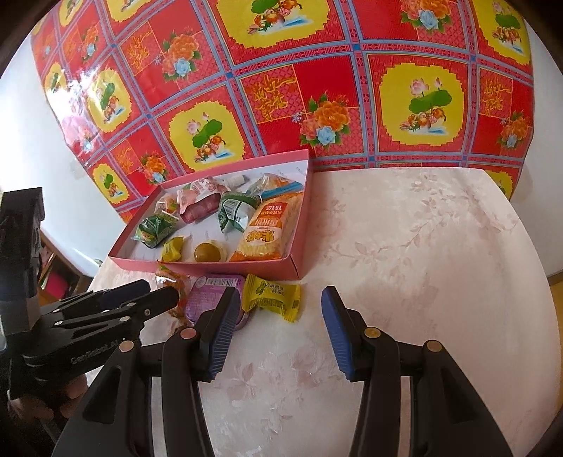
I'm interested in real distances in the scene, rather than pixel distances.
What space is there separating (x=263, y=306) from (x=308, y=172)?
0.465 ft

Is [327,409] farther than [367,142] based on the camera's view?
No

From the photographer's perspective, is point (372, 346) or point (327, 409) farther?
point (327, 409)

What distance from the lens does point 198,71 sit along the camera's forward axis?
0.634 feet

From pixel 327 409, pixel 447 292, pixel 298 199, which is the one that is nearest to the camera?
pixel 327 409

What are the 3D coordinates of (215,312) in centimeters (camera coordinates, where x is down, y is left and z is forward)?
(3.5, 3.1, 9.1)

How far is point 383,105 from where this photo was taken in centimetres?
19.5

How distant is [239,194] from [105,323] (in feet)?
0.60

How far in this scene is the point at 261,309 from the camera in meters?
0.17

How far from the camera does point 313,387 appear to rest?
114 millimetres

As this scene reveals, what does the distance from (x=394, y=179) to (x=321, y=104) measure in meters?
0.12

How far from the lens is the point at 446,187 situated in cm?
18.9

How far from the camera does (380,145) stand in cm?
23.4

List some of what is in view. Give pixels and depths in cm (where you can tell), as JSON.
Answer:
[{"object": "pale floral cloth", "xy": [422, 246], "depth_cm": 15.7}, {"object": "yellow-green candy", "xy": [273, 294], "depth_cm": 15.2}, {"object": "pink tray", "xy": [295, 225]}, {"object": "purple cup", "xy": [211, 294], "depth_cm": 16.8}]

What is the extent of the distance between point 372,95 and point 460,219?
162 mm

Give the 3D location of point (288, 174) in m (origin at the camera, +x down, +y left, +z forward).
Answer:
(-0.082, -0.008, 0.283)

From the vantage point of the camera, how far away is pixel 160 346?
0.07 metres

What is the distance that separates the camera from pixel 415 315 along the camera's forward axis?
12.4cm
